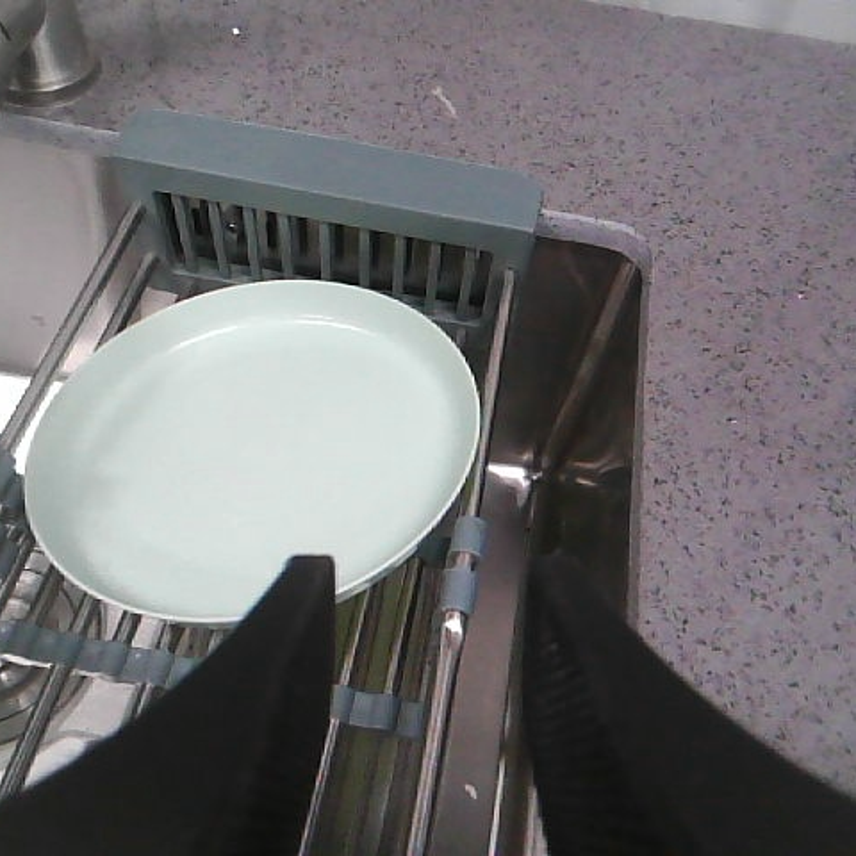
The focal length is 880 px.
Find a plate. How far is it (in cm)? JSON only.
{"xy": [271, 419], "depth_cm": 38.8}
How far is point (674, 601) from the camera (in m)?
0.29
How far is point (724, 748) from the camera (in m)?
0.07
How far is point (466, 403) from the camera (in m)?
0.37
